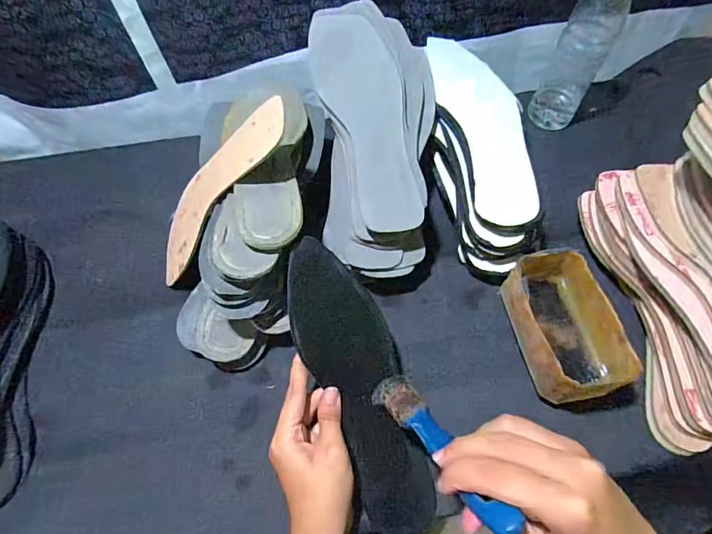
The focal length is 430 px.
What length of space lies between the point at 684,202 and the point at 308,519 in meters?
0.398

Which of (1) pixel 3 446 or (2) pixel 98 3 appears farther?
(2) pixel 98 3

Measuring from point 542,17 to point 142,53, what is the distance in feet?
2.096

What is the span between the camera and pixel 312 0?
0.635 meters

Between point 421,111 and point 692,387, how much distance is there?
35.2 centimetres

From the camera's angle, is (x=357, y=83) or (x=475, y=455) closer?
(x=475, y=455)

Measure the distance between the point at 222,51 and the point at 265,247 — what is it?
1.548 ft

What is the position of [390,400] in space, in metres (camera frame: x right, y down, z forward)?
(0.027, 0.105, 0.344)

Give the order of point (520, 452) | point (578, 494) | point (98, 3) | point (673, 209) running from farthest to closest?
point (98, 3) > point (673, 209) > point (520, 452) > point (578, 494)

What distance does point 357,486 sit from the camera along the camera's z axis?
0.355m

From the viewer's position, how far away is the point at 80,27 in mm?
587

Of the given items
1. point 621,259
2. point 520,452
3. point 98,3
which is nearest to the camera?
point 520,452

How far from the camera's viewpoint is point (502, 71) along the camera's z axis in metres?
0.777

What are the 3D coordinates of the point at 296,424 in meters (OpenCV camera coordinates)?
(-0.046, 0.121, 0.334)

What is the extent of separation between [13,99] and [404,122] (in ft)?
2.251

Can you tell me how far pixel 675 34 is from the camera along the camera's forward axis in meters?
0.748

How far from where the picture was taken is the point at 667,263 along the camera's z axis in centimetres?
37.0

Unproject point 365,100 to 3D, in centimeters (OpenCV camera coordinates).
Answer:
(1.0, -17.0, 43.2)

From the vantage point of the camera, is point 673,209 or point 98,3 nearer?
point 673,209

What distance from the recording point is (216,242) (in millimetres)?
350

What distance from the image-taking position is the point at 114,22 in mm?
584

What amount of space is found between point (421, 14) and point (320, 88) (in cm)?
32.9

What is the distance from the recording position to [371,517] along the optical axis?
1.151 ft
